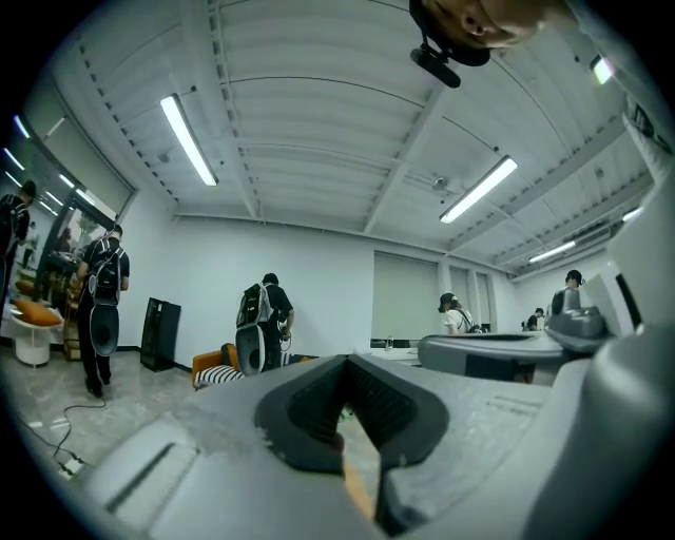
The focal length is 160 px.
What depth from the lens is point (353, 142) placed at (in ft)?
4.341

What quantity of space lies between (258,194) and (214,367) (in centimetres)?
242.4

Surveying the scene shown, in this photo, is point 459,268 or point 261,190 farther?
point 459,268

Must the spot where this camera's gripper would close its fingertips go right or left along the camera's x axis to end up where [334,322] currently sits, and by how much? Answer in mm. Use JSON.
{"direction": "left", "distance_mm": 116}

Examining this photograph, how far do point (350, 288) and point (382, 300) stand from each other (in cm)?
60.2

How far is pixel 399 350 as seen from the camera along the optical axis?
219.3 centimetres

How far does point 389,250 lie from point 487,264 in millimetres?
2499

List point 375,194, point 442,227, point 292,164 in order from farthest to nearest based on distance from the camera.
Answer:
point 442,227
point 375,194
point 292,164

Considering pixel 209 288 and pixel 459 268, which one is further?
pixel 459 268

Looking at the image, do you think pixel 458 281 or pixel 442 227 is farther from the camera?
pixel 458 281

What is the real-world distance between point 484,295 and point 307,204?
13.978ft

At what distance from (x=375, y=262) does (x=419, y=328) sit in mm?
1419

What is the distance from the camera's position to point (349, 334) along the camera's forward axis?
224.8cm

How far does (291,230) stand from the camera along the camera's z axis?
2.525m

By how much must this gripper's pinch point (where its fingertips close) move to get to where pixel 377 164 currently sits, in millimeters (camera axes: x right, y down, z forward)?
(376, -1281, 1427)

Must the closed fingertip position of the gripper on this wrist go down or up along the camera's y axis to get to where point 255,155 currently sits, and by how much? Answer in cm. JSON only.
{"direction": "up", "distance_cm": 143.5}

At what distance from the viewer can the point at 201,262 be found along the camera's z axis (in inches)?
82.55

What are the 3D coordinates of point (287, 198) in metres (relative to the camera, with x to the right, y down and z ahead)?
(-0.814, -1.127, 2.162)

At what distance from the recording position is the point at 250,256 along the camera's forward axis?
2.283 metres

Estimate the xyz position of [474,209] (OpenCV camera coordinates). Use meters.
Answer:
(1.934, -0.962, 1.851)

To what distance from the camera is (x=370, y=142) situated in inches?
51.30

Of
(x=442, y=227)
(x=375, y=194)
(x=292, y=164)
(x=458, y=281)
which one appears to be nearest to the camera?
(x=292, y=164)

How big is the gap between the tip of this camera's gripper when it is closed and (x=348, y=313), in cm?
228.4

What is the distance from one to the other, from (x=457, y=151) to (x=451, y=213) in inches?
28.47

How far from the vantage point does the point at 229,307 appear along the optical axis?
202.9cm

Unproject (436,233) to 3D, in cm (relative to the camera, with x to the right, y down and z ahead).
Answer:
(168.0, -73.7, 257.3)

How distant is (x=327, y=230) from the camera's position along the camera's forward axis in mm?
2633
